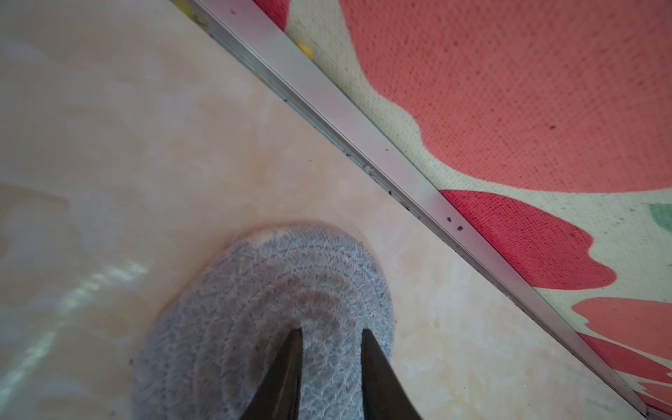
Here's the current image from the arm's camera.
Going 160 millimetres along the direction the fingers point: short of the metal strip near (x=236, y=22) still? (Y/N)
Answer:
N.
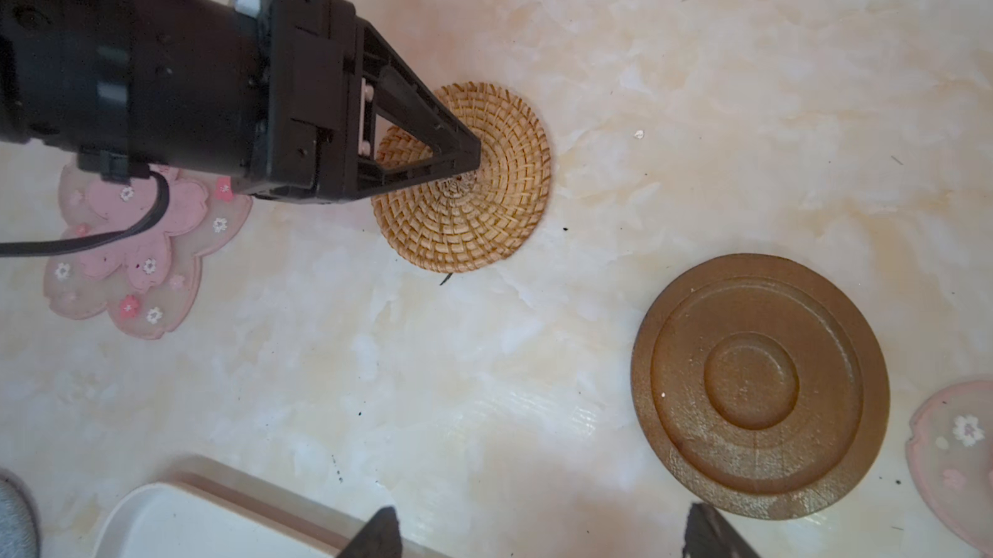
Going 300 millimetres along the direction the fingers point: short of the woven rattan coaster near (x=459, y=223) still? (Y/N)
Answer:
N.
